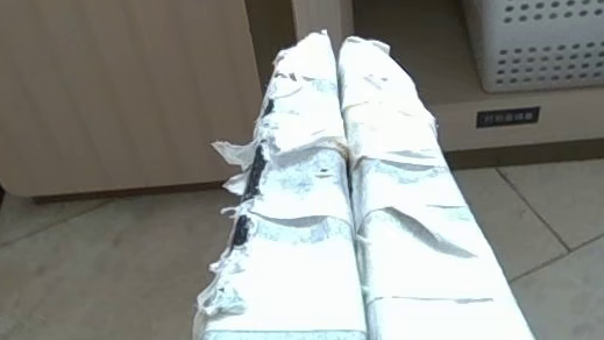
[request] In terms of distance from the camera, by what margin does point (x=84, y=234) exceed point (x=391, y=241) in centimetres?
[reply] From the camera, point (x=84, y=234) is more distant than point (x=391, y=241) by 85.1 cm.
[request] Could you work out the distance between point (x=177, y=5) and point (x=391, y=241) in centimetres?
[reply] Point (x=177, y=5) and point (x=391, y=241) sit about 69.0 cm from each other.
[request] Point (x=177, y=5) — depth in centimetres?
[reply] The distance between the lens and point (x=177, y=5) is 74.1 cm.
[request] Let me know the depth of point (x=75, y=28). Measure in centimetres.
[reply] The estimated depth of point (x=75, y=28) from the camera is 76.1 cm.
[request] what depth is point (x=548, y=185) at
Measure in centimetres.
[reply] The depth of point (x=548, y=185) is 92.6 cm.
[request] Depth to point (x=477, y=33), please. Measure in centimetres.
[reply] The estimated depth of point (x=477, y=33) from the camera is 89.4 cm.
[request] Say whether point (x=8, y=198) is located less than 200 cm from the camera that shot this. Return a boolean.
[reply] True
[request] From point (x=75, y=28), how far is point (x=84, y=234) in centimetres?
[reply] The straight-line distance between point (x=75, y=28) and point (x=84, y=234) is 28.8 cm.
